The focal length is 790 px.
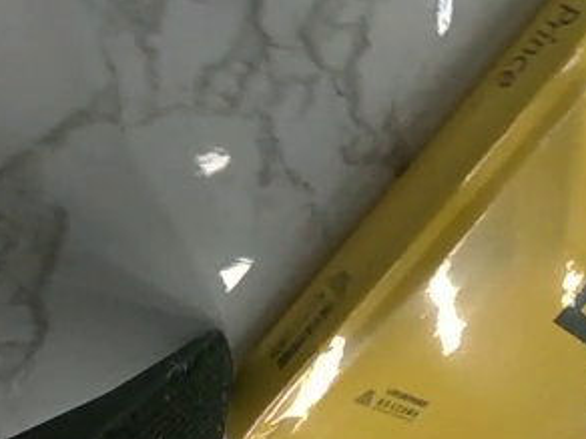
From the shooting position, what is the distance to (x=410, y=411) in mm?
167

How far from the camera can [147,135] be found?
0.123 m

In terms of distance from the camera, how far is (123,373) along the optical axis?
0.482 feet

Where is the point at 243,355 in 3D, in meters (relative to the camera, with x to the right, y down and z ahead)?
(-0.009, 0.027, 0.157)

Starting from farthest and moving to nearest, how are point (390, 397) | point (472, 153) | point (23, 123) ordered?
point (390, 397)
point (472, 153)
point (23, 123)

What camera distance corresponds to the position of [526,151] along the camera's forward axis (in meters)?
0.139

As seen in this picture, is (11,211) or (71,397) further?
(71,397)

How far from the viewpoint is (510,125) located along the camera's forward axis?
0.136 meters

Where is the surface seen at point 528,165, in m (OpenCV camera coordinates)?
(0.043, -0.010, 0.140)

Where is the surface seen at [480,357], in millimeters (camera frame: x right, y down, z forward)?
(41, 30, 167)

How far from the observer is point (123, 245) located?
0.132m

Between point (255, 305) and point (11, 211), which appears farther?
point (255, 305)

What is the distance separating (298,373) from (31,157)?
0.060 meters

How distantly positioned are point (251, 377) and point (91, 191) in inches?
1.95

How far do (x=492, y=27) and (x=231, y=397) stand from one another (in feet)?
0.279

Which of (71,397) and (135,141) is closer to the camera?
(135,141)

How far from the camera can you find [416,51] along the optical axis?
0.136 m

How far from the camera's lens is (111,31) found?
0.113 m

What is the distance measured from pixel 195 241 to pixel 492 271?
0.058 meters

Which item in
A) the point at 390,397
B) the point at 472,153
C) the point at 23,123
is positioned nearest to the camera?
the point at 23,123

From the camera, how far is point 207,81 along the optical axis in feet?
0.403

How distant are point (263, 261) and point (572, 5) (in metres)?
0.073

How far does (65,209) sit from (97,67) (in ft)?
0.076
